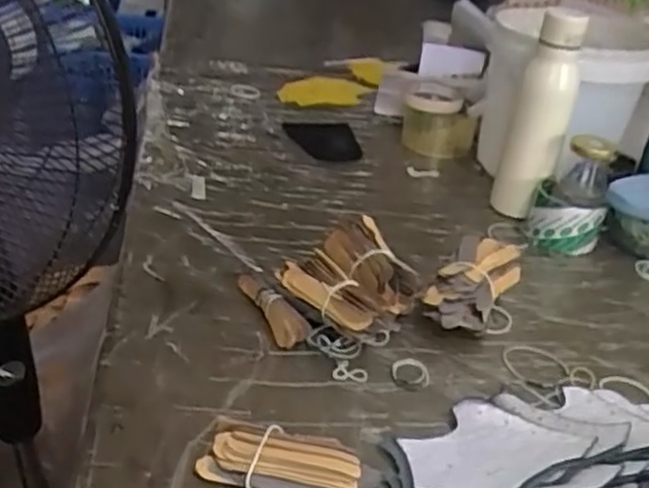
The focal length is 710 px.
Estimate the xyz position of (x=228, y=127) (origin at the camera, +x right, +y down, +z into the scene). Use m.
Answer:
(-0.134, -0.163, 0.993)

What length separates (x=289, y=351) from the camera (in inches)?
23.65

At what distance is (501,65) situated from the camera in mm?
880

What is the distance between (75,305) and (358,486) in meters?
0.441

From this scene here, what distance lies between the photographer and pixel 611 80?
831 mm

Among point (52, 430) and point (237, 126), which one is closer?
point (52, 430)

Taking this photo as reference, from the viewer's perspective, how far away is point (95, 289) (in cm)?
76.4

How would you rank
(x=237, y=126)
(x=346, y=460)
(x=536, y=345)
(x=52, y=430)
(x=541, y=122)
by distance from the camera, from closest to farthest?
(x=346, y=460)
(x=536, y=345)
(x=541, y=122)
(x=52, y=430)
(x=237, y=126)

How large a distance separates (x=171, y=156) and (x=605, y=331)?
533mm

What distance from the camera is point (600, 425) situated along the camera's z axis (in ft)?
1.724

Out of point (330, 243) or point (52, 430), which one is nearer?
point (330, 243)

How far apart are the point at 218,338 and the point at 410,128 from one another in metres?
0.508

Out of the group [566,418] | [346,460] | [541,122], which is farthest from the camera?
[541,122]

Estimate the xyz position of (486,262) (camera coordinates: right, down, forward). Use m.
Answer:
(0.153, 0.018, 0.671)

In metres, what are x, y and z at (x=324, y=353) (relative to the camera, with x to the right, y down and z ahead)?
(0.000, 0.094, 0.608)

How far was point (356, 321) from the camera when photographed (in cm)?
57.7

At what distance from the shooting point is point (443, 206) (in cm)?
86.2

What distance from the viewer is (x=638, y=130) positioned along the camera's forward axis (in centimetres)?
94.0

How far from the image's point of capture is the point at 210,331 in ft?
1.997

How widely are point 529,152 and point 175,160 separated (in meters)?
0.426

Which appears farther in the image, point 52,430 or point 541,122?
point 52,430

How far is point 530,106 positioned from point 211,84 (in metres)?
0.521

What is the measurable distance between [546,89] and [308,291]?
362 mm
